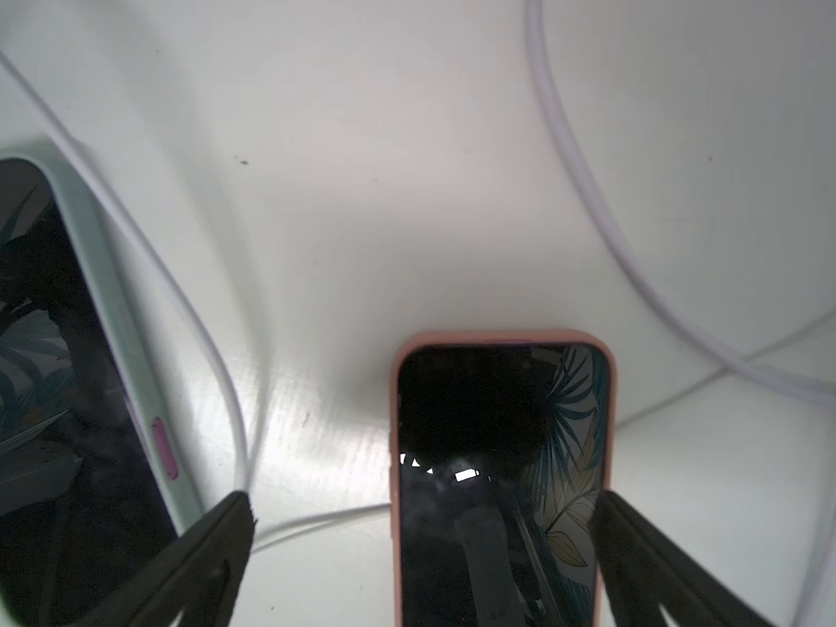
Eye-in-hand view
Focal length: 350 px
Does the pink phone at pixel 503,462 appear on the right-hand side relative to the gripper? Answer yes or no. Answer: Yes.
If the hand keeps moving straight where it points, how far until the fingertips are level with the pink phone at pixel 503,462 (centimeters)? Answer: Approx. 2.5 cm.
